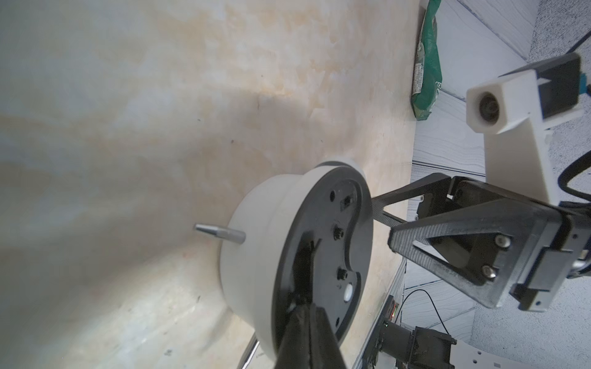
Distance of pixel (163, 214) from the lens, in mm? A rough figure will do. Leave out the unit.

92

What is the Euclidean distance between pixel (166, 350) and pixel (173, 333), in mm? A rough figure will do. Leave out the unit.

7

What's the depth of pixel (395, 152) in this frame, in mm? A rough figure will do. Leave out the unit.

427

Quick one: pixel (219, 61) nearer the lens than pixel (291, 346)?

nope

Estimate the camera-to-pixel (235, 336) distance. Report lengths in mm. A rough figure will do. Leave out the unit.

136

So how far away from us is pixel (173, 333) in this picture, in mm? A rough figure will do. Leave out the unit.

102

